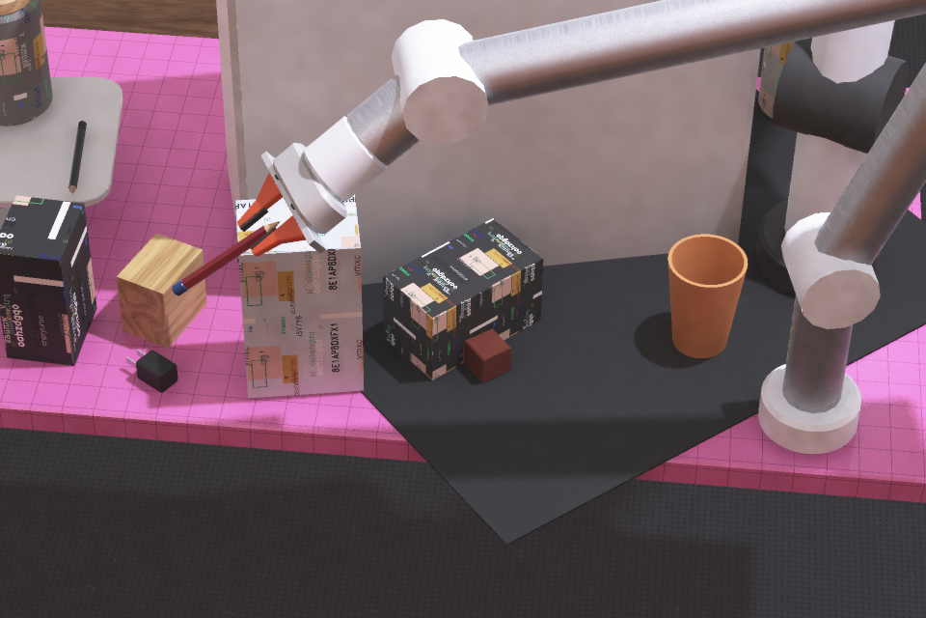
I'm wondering how far pixel 152,122 is from pixel 1,232. I need it in m. Answer: 0.34 m
Tell me the distance from the camera to the block at pixel 487,355. I need it in m. Answer: 2.13 m
Based on this photo, what's the distance between the block at pixel 487,355 and the box at pixel 461,296 (m)? Answer: 0.06 m
How far would I have to move to get from the pencil at pixel 221,260 to pixel 246,184 in a straight line (m)? Answer: 0.26 m
